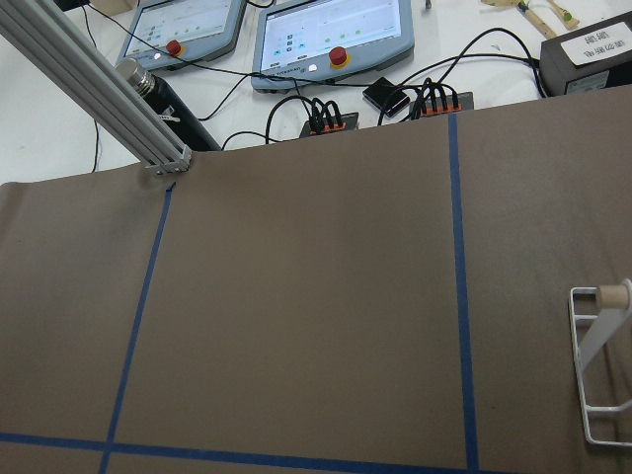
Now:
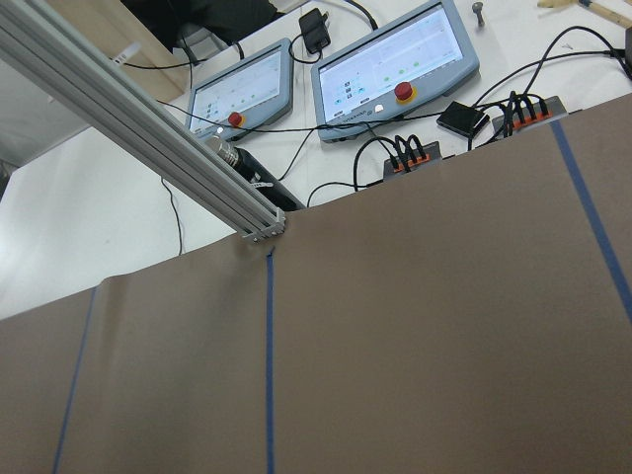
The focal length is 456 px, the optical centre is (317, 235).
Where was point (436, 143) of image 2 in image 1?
[356, 114]
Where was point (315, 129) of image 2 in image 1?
[249, 76]
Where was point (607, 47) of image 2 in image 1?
[526, 55]
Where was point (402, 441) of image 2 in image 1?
[244, 380]
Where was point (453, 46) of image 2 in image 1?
[395, 22]
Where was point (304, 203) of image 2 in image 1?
[220, 147]
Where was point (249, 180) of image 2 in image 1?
[159, 111]
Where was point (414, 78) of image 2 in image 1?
[352, 45]
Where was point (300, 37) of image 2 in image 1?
out of view
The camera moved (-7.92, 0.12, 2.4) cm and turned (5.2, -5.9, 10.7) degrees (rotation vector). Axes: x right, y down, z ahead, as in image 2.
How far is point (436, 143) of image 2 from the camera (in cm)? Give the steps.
Match in image 1: (356, 114)
Lens distortion: small
Corrected for the turn = (356, 114) rotated by (-5.2, 5.9, -10.7) degrees = (383, 147)
Shift in x = 383 - 436 = -53 px
Pixels from centre = 383 - 317 = 66 px
Depth = (focal length * move right - pixels from centre * move ahead) / shift = (456 * (-7.92) - 66 * 2.4) / (-53) = (-3611.52 - 158.4) / (-53) = -3769.92 / (-53) = 71.1 cm
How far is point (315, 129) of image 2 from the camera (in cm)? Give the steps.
Match in image 1: (249, 76)
Lens distortion: small
Corrected for the turn = (249, 76) rotated by (-5.2, 5.9, -10.7) degrees = (274, 133)
Shift in x = 274 - 315 = -41 px
Pixels from centre = 274 - 317 = -43 px
Depth = (focal length * move right - pixels from centre * move ahead) / shift = (456 * (-7.92) - (-43) * 2.4) / (-41) = (-3611.52 - (-103.2)) / (-41) = -3508.32 / (-41) = 85.6 cm
